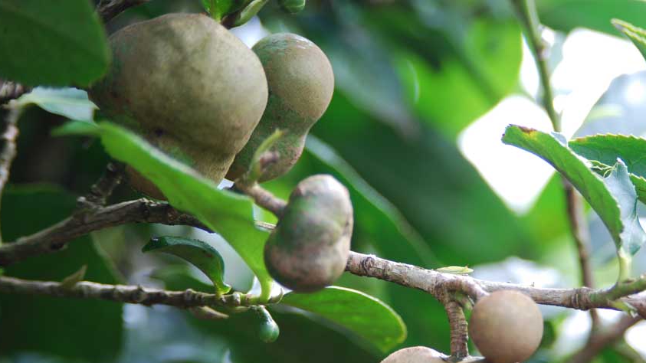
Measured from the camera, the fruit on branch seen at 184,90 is 17.4 cm away.
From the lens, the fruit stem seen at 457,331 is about 19.1 cm away.
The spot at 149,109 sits 17.6 cm from the camera.
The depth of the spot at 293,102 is 19.2 cm.
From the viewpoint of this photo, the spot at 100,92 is 17.9 cm away.
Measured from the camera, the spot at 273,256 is 17.0 cm away.
